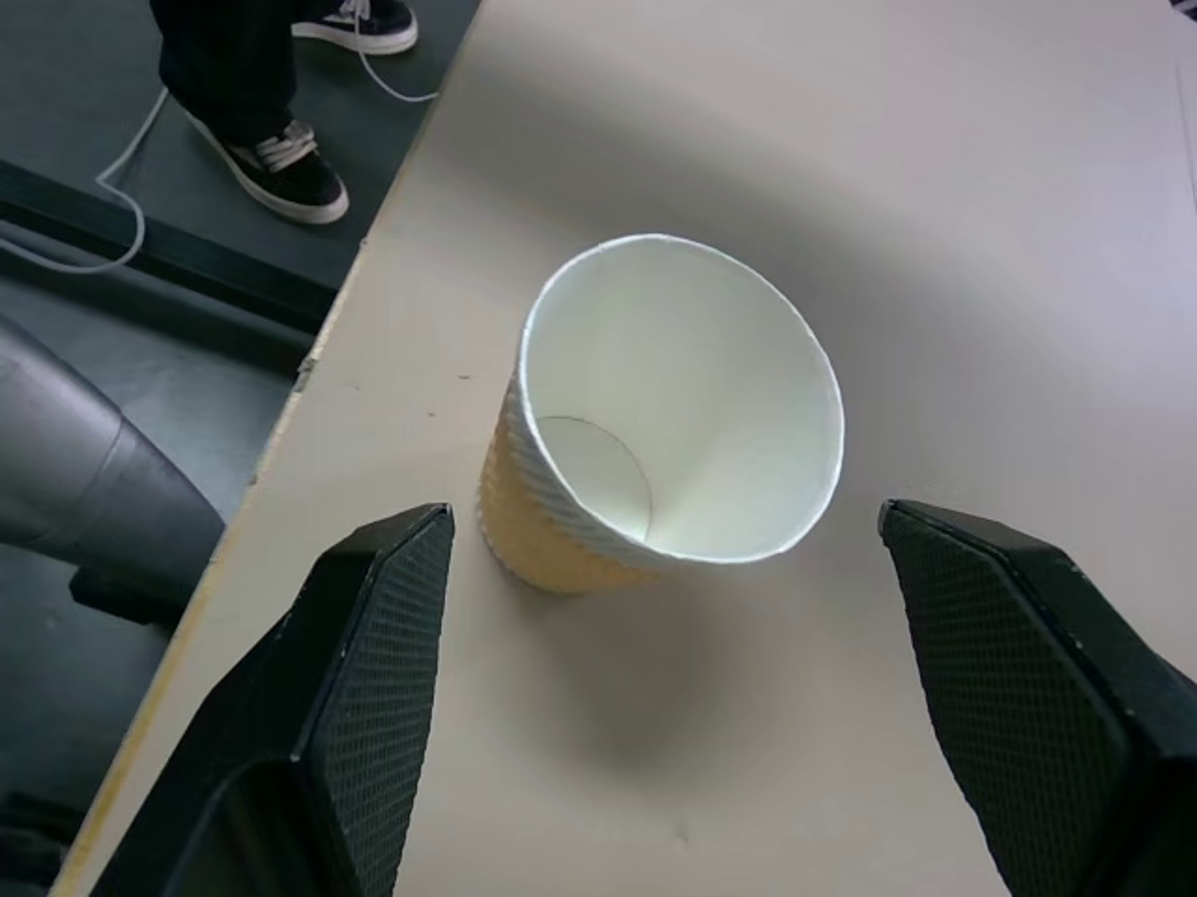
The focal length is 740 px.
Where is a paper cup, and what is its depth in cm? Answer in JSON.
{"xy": [666, 440], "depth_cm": 21.5}
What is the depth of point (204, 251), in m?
0.866
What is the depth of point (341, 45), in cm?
115.9
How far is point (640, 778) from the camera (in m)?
0.206
